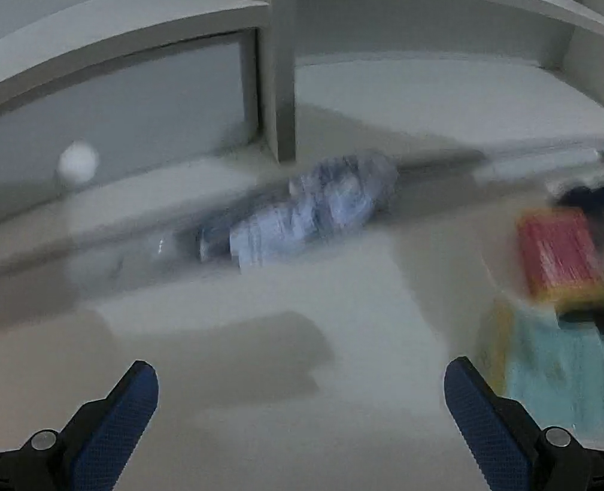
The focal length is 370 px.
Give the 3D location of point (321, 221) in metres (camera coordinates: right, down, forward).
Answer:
(0.009, -0.011, 0.167)

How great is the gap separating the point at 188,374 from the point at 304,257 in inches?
3.11

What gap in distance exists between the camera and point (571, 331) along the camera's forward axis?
0.15 m

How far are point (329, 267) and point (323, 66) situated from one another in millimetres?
233

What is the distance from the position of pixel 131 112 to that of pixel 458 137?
0.742ft

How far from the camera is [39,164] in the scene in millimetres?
172

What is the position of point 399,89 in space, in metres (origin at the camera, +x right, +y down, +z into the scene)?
(0.087, -0.140, 0.300)

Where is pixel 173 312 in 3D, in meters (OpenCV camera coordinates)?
(-0.059, 0.031, 0.160)

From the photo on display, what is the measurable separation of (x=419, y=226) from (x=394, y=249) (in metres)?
0.02

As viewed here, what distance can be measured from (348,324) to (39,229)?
192 mm

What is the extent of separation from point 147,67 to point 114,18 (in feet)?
0.12

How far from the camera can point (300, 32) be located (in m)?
0.30

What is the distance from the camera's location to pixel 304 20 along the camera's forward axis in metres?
0.29

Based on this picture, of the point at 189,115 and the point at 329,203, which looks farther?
the point at 189,115

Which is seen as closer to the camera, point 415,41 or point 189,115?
point 189,115

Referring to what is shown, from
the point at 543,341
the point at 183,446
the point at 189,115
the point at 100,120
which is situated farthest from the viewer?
the point at 189,115

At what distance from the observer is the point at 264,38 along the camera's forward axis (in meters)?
0.17

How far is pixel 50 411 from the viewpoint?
0.409ft

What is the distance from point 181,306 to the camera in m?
0.16

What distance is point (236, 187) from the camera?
0.21m

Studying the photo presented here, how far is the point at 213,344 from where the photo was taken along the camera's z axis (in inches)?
5.97

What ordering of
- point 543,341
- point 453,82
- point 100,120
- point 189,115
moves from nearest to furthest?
point 543,341, point 100,120, point 189,115, point 453,82
